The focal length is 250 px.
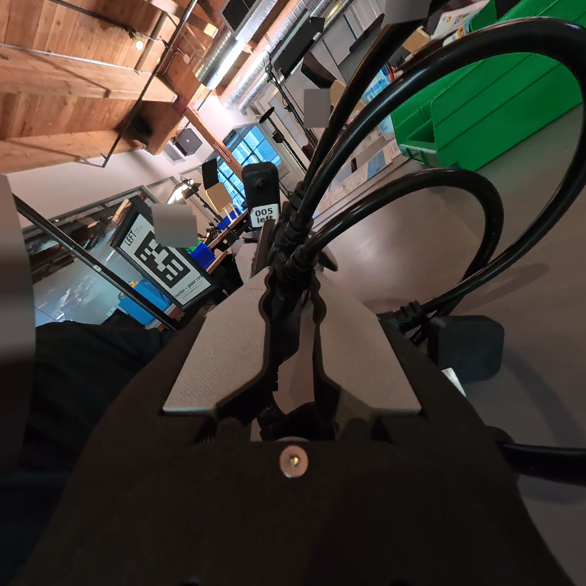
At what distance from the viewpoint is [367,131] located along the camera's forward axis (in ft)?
0.310

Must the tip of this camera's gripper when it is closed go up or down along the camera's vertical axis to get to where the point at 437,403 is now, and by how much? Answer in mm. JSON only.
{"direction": "down", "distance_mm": 44}

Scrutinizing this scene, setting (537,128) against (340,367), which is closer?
(340,367)

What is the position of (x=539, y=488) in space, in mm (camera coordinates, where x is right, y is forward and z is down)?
(99, 99, 79)

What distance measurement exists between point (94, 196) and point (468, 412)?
5.035 meters

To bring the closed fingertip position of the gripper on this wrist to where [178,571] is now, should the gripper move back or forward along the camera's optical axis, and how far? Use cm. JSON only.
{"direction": "back", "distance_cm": 11.5}

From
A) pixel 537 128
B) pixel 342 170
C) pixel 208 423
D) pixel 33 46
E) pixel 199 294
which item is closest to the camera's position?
pixel 208 423

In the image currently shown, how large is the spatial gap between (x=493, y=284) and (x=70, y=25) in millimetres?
4507

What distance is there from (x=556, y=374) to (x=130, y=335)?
1.816 ft

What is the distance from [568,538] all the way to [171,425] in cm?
14.1

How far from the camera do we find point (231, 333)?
8.7 cm

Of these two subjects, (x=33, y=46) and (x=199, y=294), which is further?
(x=33, y=46)

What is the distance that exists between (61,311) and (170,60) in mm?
4211

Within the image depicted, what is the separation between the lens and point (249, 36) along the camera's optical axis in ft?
11.691

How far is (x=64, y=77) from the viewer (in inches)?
107.01

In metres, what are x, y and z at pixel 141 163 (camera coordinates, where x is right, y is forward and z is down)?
(-2.902, 4.698, -2.476)

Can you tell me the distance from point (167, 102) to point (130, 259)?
4.805m

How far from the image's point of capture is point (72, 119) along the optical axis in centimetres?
353.5

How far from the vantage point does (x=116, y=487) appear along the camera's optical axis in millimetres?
49

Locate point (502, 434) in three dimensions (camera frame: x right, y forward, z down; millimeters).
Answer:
(96, 113, 65)

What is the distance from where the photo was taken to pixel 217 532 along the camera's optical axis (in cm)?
4.1

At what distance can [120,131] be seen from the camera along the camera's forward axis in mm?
4377

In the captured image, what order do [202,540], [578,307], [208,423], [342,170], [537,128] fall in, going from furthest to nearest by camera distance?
[342,170] > [537,128] > [578,307] > [208,423] > [202,540]

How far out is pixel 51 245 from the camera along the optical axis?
11.456 ft

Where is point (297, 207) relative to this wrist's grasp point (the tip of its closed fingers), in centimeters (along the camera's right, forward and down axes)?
(0.3, -1.9, -3.2)

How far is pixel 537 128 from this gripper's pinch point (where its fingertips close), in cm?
34.4

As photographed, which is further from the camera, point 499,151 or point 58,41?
point 58,41
